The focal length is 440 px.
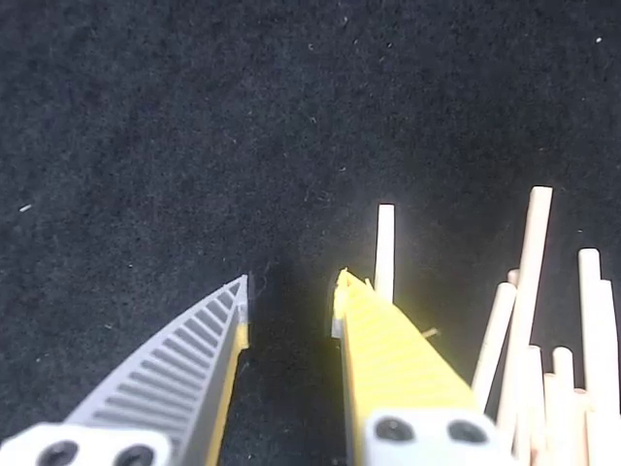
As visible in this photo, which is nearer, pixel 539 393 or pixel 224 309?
pixel 224 309

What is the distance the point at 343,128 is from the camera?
13.5 cm

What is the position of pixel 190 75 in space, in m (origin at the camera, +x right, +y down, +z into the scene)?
(-0.031, -0.044, 0.128)

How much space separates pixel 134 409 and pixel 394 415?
0.151 feet

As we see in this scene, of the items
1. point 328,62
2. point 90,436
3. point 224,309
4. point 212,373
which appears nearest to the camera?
point 90,436

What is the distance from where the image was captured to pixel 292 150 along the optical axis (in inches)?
5.24

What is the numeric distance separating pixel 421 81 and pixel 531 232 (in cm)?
6.1

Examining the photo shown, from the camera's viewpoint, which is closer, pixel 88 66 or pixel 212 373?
pixel 212 373

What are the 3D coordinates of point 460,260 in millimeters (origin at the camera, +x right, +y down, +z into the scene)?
(52, 11, 143)

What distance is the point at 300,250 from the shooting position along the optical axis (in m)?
0.136

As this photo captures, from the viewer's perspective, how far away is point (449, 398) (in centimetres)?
8.2

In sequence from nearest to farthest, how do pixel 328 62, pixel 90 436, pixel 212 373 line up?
pixel 90 436, pixel 212 373, pixel 328 62

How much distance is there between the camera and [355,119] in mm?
135

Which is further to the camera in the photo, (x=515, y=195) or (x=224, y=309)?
(x=515, y=195)

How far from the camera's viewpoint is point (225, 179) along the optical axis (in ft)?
0.430

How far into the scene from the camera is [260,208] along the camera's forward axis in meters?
0.133

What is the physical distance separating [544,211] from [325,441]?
0.338ft

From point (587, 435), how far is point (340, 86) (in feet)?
0.464

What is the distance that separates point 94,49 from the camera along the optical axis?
0.124 m

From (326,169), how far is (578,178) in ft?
0.278

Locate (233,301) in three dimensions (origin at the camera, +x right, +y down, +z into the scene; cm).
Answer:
(-1.7, 1.9, 11.4)

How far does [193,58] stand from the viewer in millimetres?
128

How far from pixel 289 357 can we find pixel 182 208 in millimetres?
56
